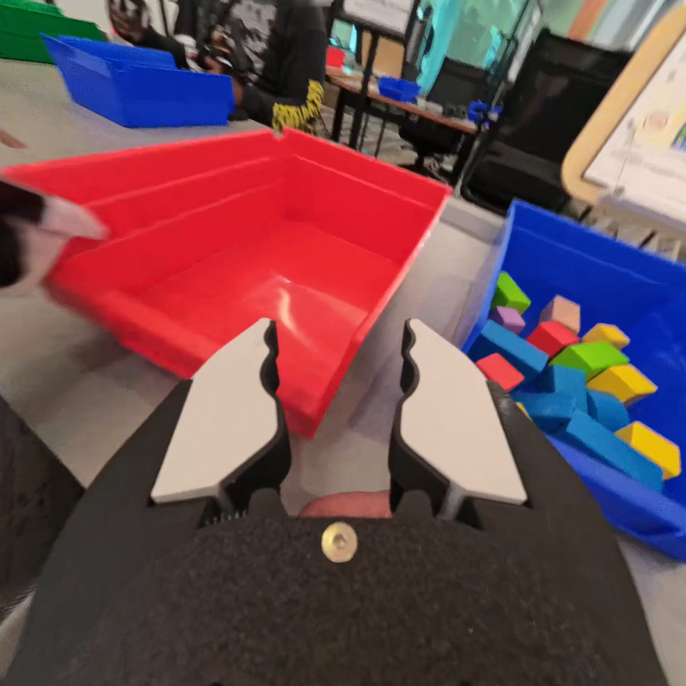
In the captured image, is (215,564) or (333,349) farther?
(333,349)

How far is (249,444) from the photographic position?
70 millimetres

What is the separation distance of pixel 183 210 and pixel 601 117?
1.693 ft

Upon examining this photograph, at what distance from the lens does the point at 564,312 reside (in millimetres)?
324

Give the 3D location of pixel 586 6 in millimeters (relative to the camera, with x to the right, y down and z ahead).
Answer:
(2603, -3605, 3081)

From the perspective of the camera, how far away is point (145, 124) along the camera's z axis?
0.61 meters

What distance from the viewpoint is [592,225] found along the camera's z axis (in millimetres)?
3288

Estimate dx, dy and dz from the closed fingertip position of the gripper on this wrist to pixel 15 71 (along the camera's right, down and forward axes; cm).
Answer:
(-77.8, -63.6, 54.2)

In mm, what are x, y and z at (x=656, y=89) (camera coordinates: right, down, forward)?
(379, -307, 348)

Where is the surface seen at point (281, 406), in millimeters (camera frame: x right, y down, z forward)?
(-17, 18, 80)

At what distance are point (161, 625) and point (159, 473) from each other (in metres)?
0.03

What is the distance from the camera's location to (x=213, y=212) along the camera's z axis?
0.931 feet

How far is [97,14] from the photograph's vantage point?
2.64 m

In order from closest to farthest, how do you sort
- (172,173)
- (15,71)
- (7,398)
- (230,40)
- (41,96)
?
(7,398), (172,173), (41,96), (15,71), (230,40)

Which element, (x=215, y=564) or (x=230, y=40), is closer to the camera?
(x=215, y=564)

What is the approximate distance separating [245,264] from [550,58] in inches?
65.42

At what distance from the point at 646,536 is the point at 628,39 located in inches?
263.63

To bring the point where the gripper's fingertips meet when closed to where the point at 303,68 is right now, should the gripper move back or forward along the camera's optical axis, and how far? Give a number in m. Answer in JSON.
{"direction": "forward", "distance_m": 0.813}

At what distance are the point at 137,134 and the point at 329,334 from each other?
0.65 m

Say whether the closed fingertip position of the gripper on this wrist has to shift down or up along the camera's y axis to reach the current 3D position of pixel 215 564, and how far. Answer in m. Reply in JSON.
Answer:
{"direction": "down", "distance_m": 0.046}

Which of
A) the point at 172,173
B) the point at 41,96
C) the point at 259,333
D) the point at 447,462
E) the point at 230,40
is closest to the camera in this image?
the point at 447,462

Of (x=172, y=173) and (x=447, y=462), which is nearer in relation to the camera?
(x=447, y=462)

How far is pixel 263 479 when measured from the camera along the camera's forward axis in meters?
0.07

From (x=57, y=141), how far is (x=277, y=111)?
0.65 m

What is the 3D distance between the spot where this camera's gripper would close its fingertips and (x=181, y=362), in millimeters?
100

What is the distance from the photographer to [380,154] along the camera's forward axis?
3.61 m

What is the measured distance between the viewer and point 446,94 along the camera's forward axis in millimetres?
2603
